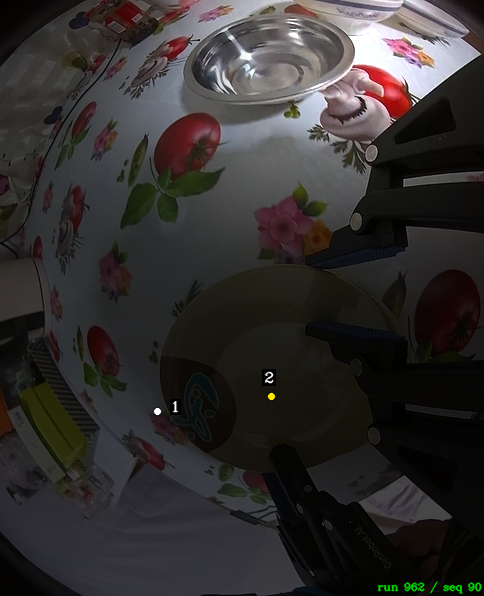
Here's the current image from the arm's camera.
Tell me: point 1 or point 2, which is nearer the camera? point 2
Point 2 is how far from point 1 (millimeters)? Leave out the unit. 159
